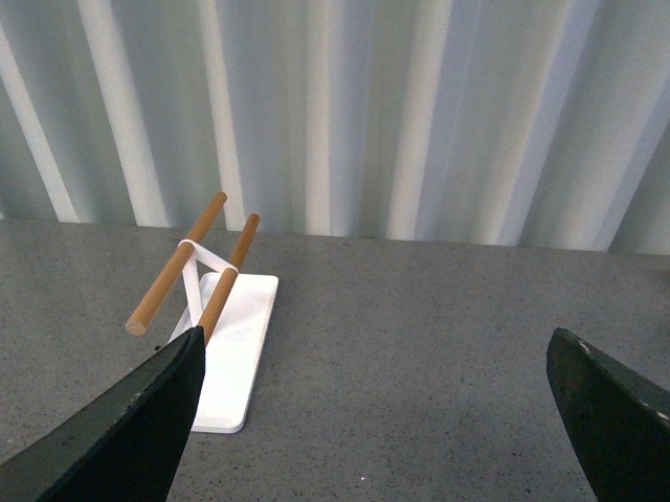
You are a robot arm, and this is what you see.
How far from the camera would you say the desktop located at [419, 335] is? Give it in centimeters. Digits only.
Answer: 51
whether point [609, 370] is farther from the viewer than point [377, 203]
Answer: no
